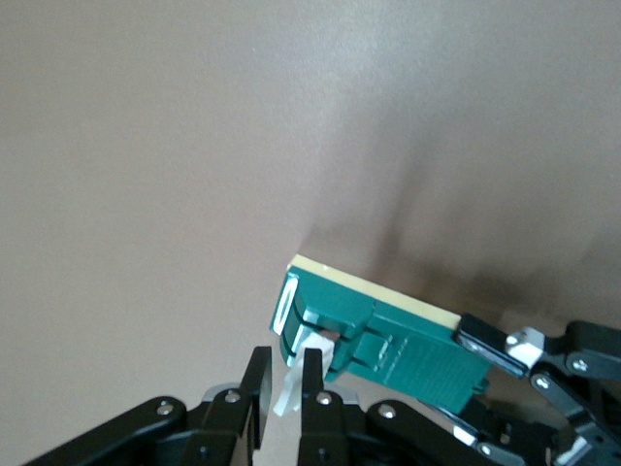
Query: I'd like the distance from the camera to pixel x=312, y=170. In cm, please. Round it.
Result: 21 centimeters
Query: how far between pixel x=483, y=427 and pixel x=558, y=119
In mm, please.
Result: 168 millimeters
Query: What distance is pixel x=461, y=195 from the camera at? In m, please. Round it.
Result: 0.20 meters
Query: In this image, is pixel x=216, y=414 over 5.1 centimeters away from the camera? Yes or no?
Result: Yes
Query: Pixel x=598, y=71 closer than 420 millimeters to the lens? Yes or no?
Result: Yes
